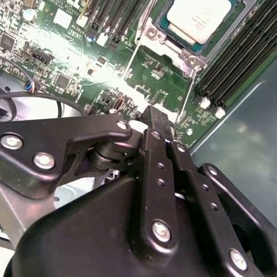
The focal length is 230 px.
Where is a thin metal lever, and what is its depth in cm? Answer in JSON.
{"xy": [135, 54], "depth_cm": 21.6}
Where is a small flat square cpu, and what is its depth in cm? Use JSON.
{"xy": [199, 17], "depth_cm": 19.2}
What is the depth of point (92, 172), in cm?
10.7
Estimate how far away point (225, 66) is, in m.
0.220
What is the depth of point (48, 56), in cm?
21.7
